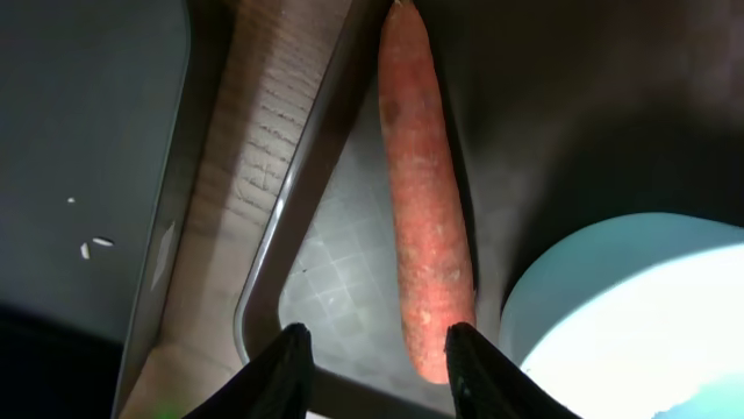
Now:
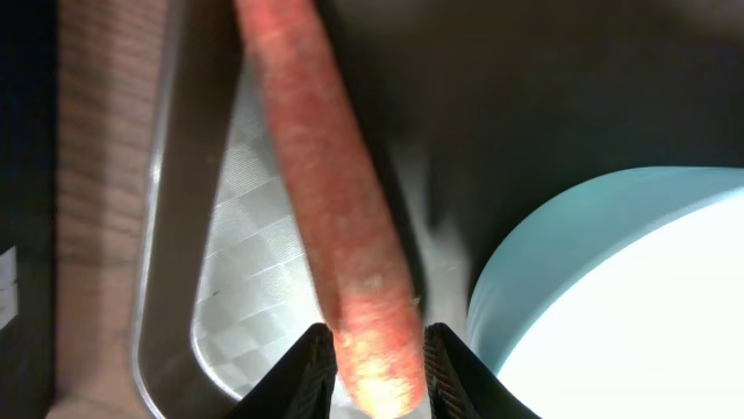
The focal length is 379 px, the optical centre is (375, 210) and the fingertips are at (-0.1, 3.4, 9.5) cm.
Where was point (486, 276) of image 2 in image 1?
[521, 285]
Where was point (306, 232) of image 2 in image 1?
[408, 234]
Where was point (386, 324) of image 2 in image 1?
[458, 308]
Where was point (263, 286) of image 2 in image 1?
[345, 269]
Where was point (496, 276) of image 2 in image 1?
[530, 286]
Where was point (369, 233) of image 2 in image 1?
[456, 239]
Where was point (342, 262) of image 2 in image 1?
[434, 259]
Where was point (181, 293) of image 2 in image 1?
[282, 269]
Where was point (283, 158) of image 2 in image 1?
[401, 178]
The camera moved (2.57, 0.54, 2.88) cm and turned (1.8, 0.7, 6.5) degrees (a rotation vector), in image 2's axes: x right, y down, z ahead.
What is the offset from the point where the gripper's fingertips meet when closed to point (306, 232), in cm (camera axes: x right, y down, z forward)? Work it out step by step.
Same point in image 1: (408, 234)
Lens distortion: small
With the camera's turn undone = (408, 234) rotated by (-1.8, -0.7, -6.5) degrees = (407, 242)
Parallax in x = 407 - 306 = 101 px
Pixels from centre = 407 - 375 = 32 px
Depth = (focal length × move right - pixels from centre × move ahead) / parallax = (379 × 2.57 - 32 × 2.88) / 101 = (974.03 - 92.16) / 101 = 881.87 / 101 = 8.7 cm
Right of the camera = (x - centre x) × depth / focal length = (306 - 375) × 8.7 / 379 = -1.6 cm
Down from the camera = (y - centre y) × depth / focal length = (232 - 210) × 8.7 / 379 = 0.5 cm
Offset = (right, down, depth) - fingertips = (-1.6, 0.5, 8.7) - (-0.1, 3.4, 9.5) = (-1.5, -2.9, -0.8) cm
Between the fingers? no
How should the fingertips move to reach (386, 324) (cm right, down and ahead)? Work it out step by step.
Same point in image 1: (458, 308)
Lens distortion: small
With the camera's turn undone = (458, 308) rotated by (-1.8, -0.7, -6.5) degrees = (465, 311)
Parallax in x = 465 - 386 = 79 px
Pixels from centre = 465 - 375 = 90 px
Depth = (focal length × move right - pixels from centre × move ahead) / parallax = (379 × 2.57 - 90 × 2.88) / 79 = (974.03 - 259.2) / 79 = 714.83 / 79 = 9.0 cm
Right of the camera = (x - centre x) × depth / focal length = (386 - 375) × 9.0 / 379 = 0.3 cm
Down from the camera = (y - centre y) × depth / focal length = (324 - 210) × 9.0 / 379 = 2.7 cm
Offset = (right, down, depth) - fingertips = (0.3, 2.7, 9.0) - (-0.1, 3.4, 9.5) = (0.4, -0.7, -0.5) cm
Between the fingers? yes
